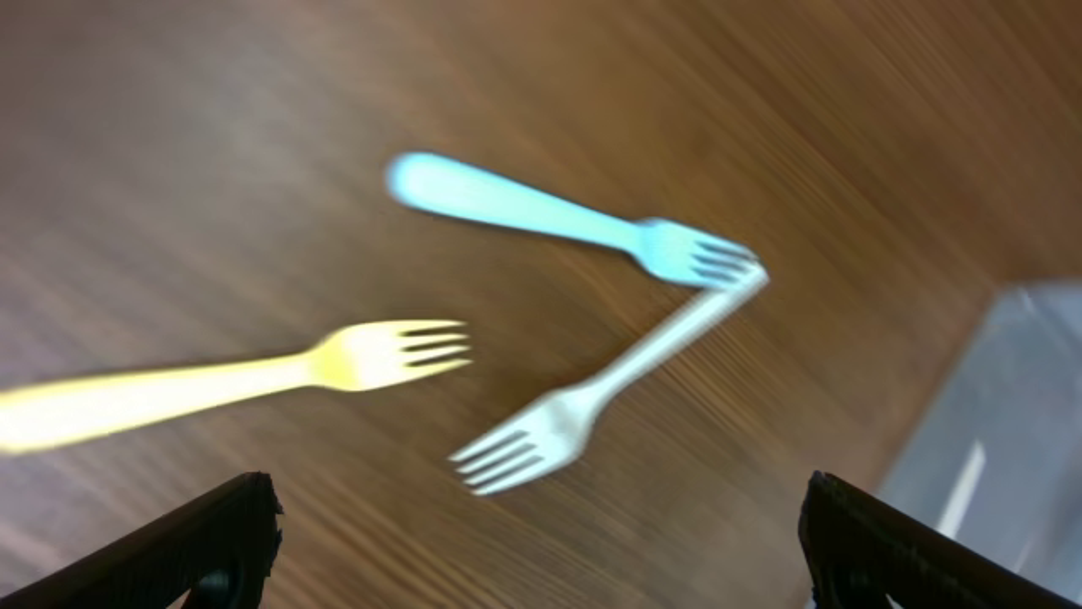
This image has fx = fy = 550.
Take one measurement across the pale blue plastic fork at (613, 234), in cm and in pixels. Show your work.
Actual size ≈ 16.9 cm
Endpoints: (388, 169), (743, 272)
Apparent size = sqrt((743 - 388)^2 + (272 - 169)^2) = 370 px
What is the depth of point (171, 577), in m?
0.069
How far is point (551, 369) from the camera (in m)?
0.239
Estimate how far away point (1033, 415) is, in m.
0.320
